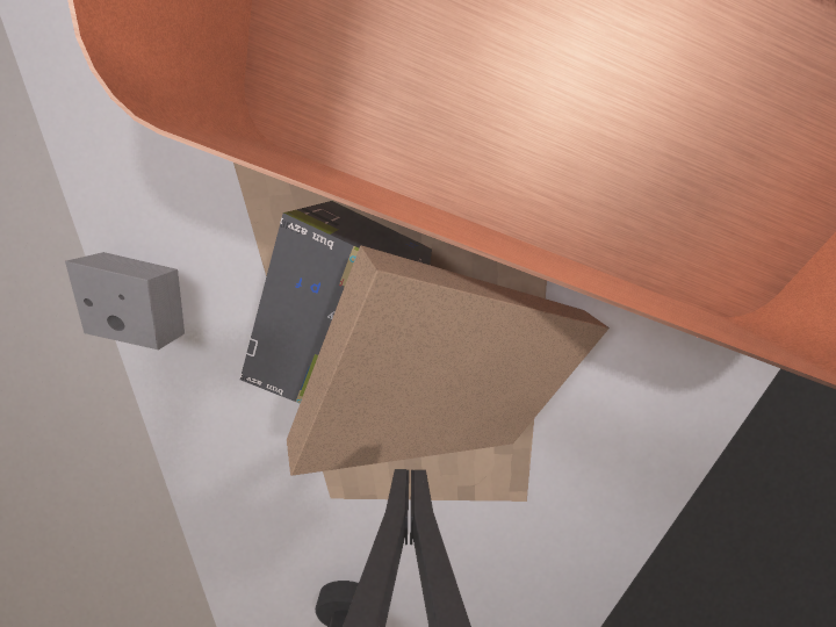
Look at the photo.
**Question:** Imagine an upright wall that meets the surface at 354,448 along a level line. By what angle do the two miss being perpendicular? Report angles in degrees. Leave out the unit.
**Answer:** 31

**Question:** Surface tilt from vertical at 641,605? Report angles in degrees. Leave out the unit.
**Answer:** 0

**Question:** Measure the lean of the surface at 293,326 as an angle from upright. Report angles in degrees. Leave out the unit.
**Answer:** 90

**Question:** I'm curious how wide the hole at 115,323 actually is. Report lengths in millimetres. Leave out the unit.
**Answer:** 14

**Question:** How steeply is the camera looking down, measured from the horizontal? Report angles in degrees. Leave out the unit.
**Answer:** 65

